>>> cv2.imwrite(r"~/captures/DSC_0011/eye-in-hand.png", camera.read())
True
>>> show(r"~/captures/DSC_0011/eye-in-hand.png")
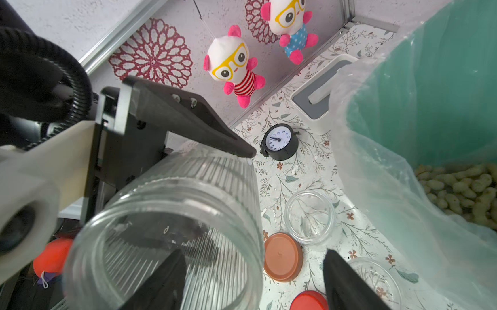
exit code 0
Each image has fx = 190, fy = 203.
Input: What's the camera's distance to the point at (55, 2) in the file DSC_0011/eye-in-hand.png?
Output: 41.3 cm.
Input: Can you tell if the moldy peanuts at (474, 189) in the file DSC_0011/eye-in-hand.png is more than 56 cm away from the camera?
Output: Nope.
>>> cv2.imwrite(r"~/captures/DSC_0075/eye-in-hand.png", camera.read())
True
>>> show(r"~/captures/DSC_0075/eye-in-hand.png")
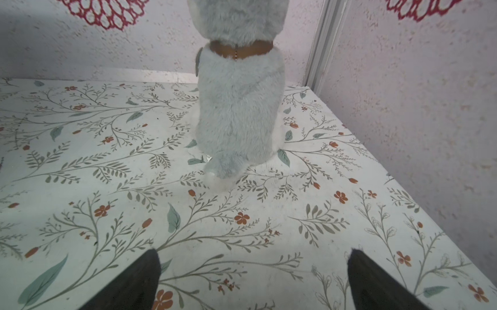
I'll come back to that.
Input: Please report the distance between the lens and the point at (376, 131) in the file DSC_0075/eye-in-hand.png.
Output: 34.7 cm.
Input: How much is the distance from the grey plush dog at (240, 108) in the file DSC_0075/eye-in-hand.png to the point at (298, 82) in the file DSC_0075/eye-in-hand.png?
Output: 37.4 cm.
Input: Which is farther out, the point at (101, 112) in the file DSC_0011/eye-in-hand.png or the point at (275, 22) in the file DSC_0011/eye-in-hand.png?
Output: The point at (275, 22) in the file DSC_0011/eye-in-hand.png.
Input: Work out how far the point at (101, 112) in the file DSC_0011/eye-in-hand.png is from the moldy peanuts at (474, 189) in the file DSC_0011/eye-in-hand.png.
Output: 42.6 cm.
